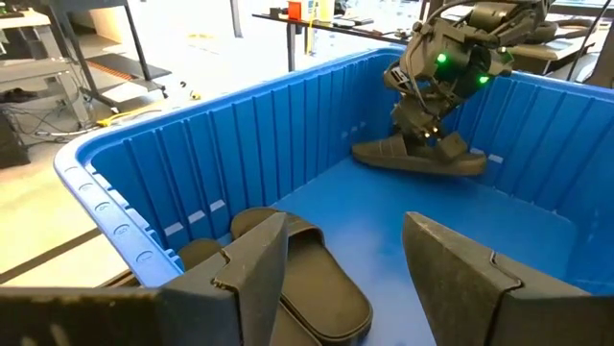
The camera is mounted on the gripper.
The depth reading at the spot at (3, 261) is 147.7 centimetres.
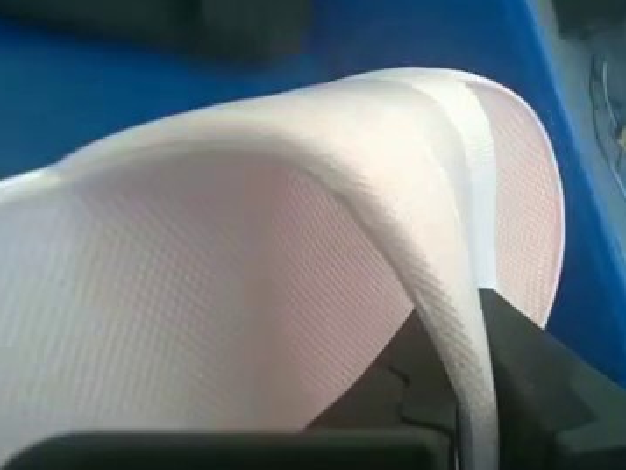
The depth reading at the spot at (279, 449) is 3.5 centimetres.
